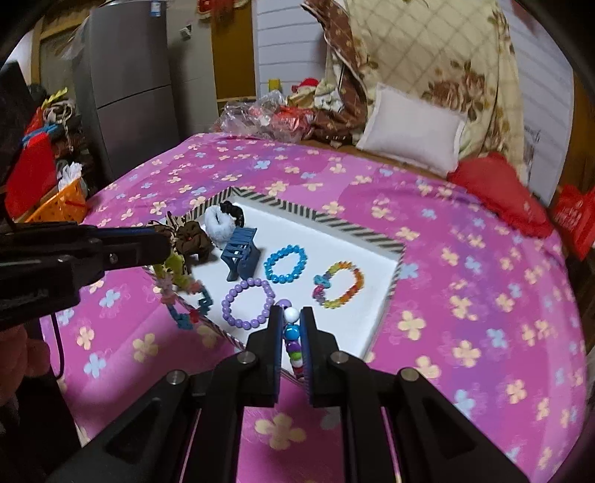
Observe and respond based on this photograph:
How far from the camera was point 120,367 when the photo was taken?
0.649 feet

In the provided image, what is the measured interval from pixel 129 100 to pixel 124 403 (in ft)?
4.770

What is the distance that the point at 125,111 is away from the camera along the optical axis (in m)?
0.864

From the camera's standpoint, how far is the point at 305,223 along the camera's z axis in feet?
1.221

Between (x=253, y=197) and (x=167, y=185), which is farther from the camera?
(x=167, y=185)

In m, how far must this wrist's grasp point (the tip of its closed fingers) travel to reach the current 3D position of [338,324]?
0.139

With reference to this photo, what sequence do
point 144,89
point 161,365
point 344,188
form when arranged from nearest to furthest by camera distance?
point 161,365 → point 344,188 → point 144,89

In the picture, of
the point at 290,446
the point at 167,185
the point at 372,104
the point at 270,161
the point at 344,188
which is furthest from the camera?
the point at 372,104

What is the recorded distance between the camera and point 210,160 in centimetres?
64.4

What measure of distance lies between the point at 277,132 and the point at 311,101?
263 mm

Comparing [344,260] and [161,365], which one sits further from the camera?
[344,260]

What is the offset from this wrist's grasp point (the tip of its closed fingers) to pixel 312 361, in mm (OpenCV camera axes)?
(8, 4, -51)

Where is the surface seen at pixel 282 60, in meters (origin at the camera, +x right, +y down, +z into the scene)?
(-0.026, -1.051, 0.904)

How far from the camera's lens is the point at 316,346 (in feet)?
0.285

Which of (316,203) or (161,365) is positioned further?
(316,203)

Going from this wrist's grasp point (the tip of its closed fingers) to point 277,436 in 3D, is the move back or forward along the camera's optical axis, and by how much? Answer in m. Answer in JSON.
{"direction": "forward", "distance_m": 0.032}

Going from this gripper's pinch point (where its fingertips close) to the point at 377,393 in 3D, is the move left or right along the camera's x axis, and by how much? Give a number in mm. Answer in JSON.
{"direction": "right", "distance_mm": 30}

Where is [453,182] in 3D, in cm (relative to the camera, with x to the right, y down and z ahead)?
(56.0, -24.1, 58.9)

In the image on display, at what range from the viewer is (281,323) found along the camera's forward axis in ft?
0.352

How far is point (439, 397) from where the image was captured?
0.051 metres

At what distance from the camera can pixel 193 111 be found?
1406 mm

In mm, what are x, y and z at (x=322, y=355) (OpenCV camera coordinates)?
(14, 39, 82)

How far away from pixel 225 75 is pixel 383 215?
138.5cm

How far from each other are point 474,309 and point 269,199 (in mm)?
381

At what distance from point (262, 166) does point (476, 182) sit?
26.04 inches

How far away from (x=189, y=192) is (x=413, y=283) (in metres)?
0.499

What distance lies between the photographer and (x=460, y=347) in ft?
0.676
